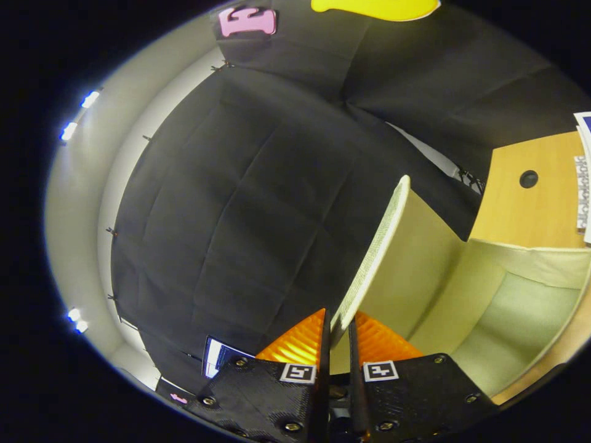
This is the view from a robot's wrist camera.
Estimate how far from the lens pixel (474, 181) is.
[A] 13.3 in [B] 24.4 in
B
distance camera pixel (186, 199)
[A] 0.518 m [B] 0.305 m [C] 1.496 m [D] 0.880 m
D
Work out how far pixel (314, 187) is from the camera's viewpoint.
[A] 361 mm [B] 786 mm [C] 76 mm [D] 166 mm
B
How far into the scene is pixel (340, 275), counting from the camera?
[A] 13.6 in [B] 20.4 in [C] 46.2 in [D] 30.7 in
D
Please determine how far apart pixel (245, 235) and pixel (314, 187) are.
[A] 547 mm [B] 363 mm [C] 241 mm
B
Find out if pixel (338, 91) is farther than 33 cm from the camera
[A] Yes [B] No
A
